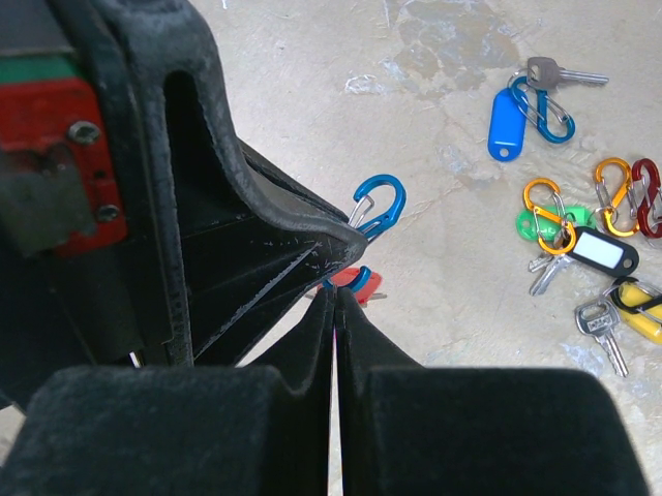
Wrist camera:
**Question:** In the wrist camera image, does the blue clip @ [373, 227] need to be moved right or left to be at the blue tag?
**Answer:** right

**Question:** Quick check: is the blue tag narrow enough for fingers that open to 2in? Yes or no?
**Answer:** Yes.

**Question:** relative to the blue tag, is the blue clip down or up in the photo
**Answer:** down

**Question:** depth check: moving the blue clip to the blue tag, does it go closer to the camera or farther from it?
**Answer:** farther

